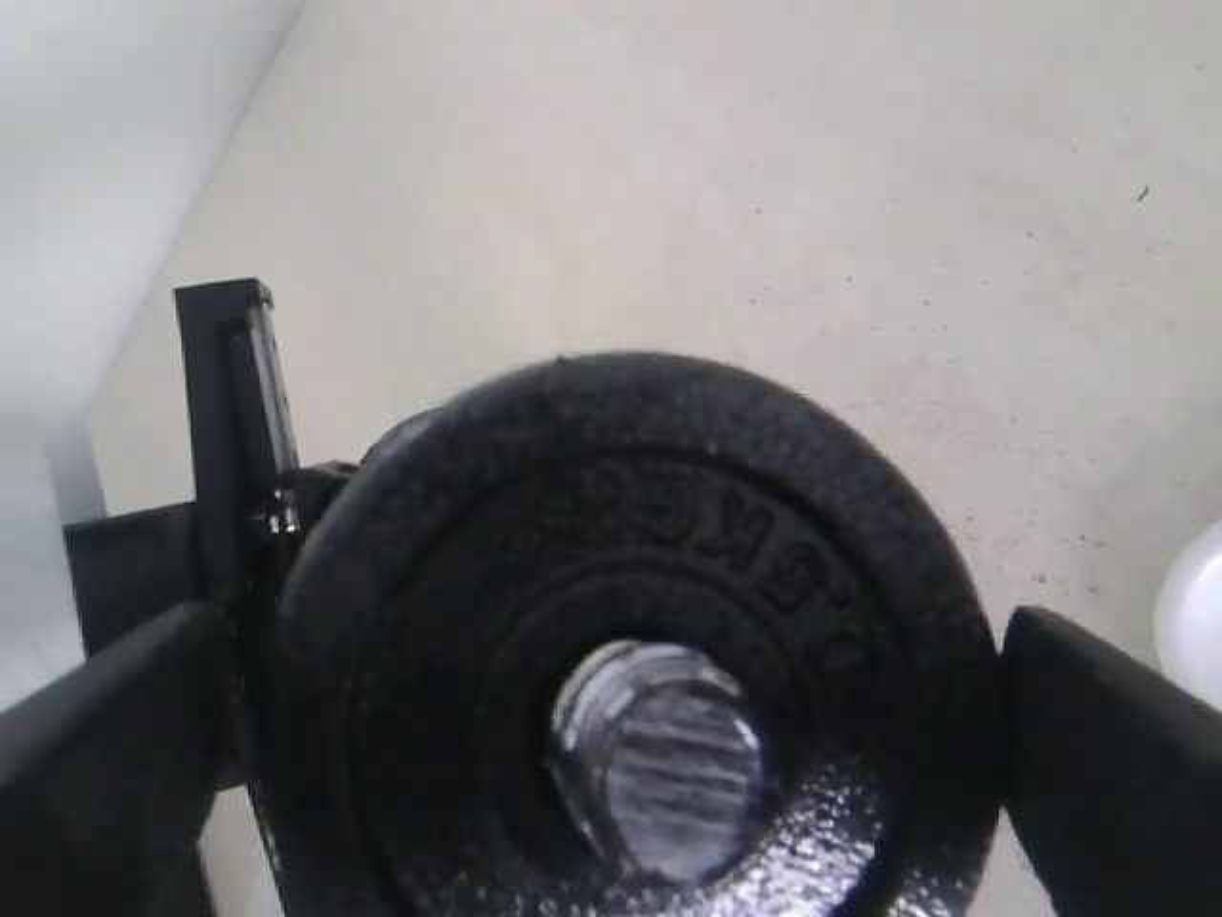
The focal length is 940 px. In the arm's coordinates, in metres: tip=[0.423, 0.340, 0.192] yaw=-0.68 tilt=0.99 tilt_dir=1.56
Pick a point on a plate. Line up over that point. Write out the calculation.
Plate: at (632, 514)
Going straight down, the gripper lands at: (603, 668)
Gap right in the picture ~ 0.016 m
Gap up in the picture ~ 0.015 m
Picture right, in the arm's axes = (cos(yaw), sin(yaw)) = (cos(-0.68), sin(-0.68)) = (0.778, -0.629)
Picture up, in the arm's axes = (-sin(yaw), cos(yaw)) = (0.629, 0.778)
Move = gap right * picture right + gap up * picture up = 0.016 * (0.778, -0.629) + 0.015 * (0.629, 0.778) = (0.022, 0.002) m
Target = tip + move = (0.423, 0.340) + (0.022, 0.002) = (0.445, 0.342) m
Length of the move = sqrt(0.022**2 + 0.002**2) = 0.022 m
Lined up already (within 0.02 m)? 0.022 >= 0.02, so no
